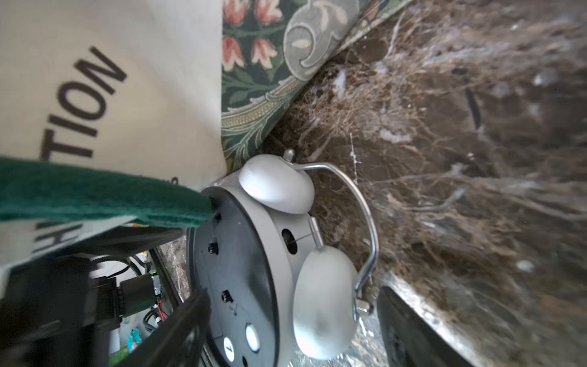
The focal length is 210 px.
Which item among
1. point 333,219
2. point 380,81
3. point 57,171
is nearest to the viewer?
point 57,171

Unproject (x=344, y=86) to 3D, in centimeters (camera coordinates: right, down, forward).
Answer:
(3.2, -5.4, 12.4)

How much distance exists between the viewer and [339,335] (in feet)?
0.30

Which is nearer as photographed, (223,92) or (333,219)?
(223,92)

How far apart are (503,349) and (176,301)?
44.7cm

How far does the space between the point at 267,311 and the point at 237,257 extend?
3.0cm

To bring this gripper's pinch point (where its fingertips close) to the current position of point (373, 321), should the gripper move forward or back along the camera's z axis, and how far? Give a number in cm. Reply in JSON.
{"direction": "forward", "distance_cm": 2.3}

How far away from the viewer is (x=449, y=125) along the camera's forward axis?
9.0 centimetres

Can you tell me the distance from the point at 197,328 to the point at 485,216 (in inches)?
4.95

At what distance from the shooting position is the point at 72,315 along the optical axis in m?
0.15

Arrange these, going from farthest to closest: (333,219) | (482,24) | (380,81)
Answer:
(333,219) > (380,81) > (482,24)

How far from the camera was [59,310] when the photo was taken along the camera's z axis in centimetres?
14.3

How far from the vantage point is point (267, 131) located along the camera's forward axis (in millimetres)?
139

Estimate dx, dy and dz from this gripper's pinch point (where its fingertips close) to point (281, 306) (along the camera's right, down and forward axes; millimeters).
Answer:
(-6, 4, 1)

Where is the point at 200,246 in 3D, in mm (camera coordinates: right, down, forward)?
(-67, 44, 149)

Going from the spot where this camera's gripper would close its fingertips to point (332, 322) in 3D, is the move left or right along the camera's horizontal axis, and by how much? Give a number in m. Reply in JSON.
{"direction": "right", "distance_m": 0.018}

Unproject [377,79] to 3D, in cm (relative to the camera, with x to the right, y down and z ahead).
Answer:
(4.6, -5.2, 11.1)

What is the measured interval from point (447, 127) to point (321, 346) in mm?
106

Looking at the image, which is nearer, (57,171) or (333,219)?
(57,171)

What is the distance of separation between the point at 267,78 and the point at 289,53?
1.6 centimetres

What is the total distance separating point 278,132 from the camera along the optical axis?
0.17 meters

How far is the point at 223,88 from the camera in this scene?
0.10 m

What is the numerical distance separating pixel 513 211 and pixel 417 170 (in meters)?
0.04

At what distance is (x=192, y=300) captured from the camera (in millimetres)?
84

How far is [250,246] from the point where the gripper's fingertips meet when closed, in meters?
0.03

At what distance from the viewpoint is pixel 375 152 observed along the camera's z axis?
113 mm

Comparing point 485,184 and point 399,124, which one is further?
point 399,124
